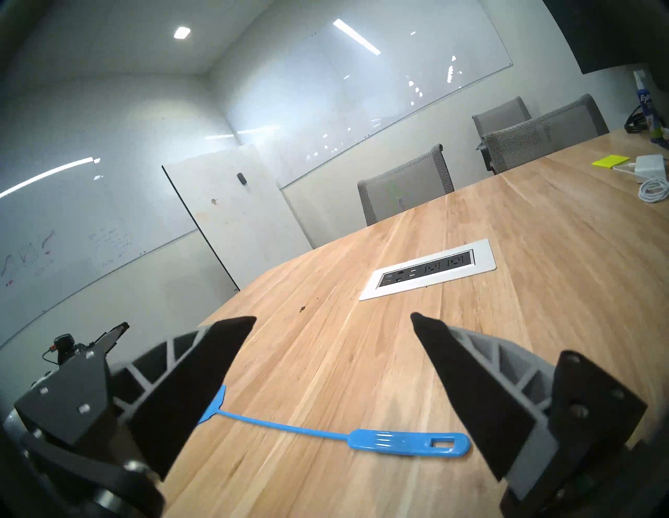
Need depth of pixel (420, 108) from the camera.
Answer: 89.9 inches.
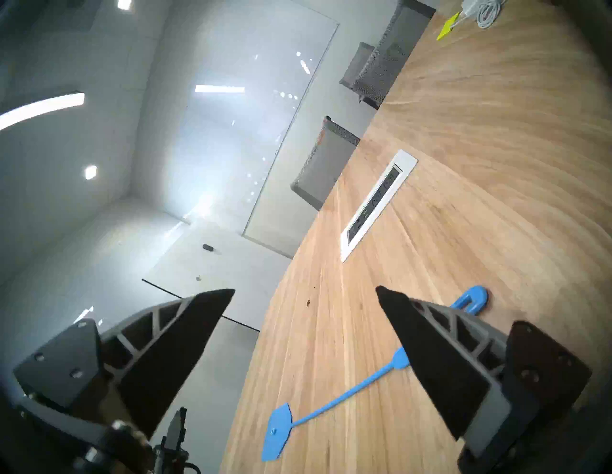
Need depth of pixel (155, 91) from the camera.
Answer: 99.2 inches.
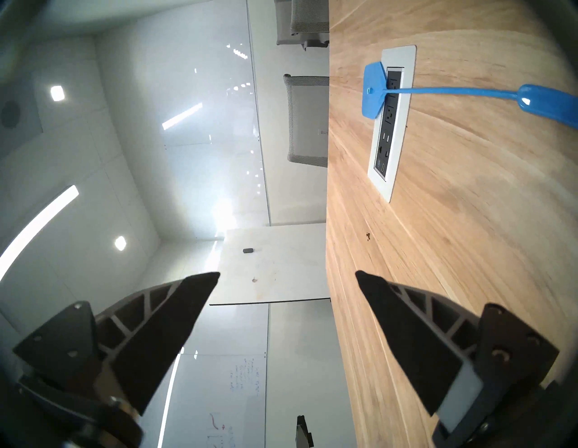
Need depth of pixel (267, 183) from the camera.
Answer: 118.0 inches.
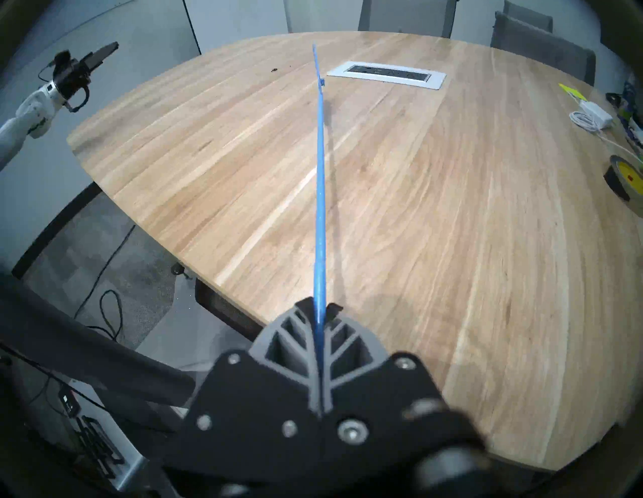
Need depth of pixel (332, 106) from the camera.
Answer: 16.2 inches.
